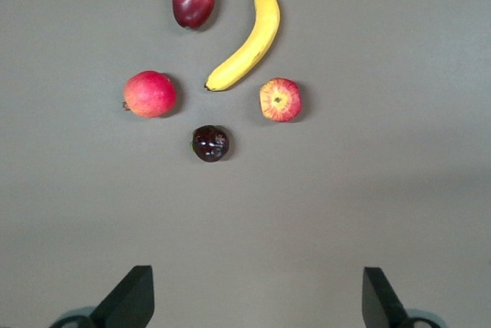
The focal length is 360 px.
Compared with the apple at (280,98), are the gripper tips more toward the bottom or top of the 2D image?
bottom
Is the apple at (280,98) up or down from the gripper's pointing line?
up
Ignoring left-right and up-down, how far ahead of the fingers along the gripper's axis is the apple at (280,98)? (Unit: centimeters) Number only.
38.7
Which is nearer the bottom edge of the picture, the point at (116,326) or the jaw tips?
the point at (116,326)
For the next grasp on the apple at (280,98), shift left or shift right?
right
